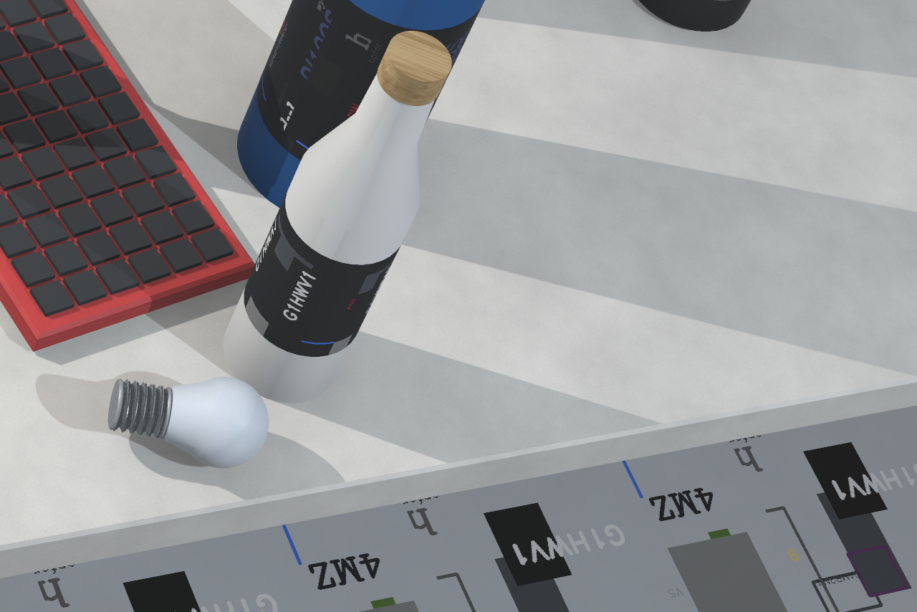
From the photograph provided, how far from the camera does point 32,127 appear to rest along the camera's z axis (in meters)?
1.569

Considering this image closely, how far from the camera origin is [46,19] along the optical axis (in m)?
1.617

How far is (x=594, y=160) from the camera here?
5.603 ft

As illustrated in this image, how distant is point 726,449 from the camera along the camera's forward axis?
110.38 inches

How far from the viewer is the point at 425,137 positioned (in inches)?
66.02

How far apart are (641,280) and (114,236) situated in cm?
29.7

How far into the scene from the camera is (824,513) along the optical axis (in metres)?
2.795

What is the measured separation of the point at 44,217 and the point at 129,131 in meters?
0.078

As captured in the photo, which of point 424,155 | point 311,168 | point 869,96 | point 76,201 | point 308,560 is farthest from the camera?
point 308,560

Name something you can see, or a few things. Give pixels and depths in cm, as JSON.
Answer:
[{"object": "bulb", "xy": [195, 417], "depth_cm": 146.9}]

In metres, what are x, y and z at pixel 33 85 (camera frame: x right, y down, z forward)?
(-0.220, -0.114, 1.590)

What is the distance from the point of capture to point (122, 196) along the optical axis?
1.565 meters

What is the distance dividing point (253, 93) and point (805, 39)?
360 millimetres

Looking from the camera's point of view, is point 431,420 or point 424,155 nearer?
point 431,420

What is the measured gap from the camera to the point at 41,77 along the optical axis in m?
1.596

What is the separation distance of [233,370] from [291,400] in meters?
0.033

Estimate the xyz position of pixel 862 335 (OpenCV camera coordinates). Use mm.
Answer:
(222, 16, 1693)

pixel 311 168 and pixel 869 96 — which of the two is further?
pixel 869 96
